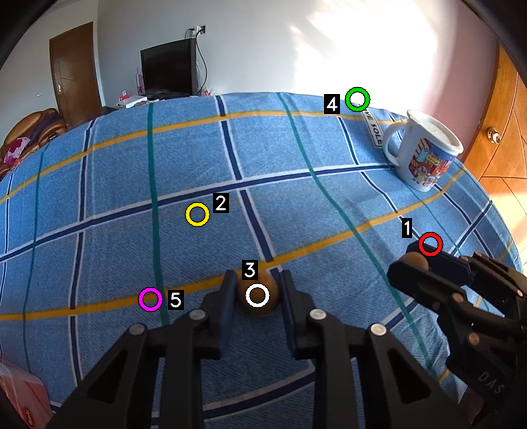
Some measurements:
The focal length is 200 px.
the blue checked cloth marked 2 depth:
153 mm
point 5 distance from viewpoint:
105 mm
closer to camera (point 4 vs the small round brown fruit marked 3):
The small round brown fruit marked 3
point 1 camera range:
161 mm
